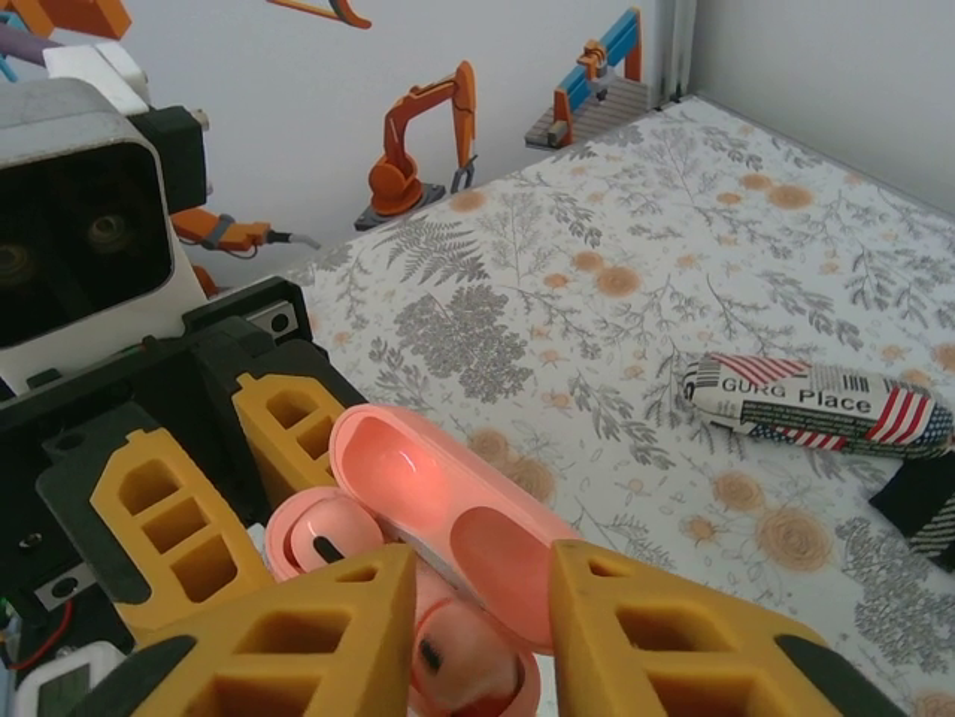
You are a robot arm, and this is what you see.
| tool tip to the flag-printed packet near (x=773, y=399) (centimeters) | 35.0 |
| fingertip-to-salmon-pink earbud near (x=336, y=529) lateral offset (centimeters) | left 2.6 |
| fingertip approach distance the salmon-pink earbud near (x=336, y=529) (centimeters) | 1.2 |
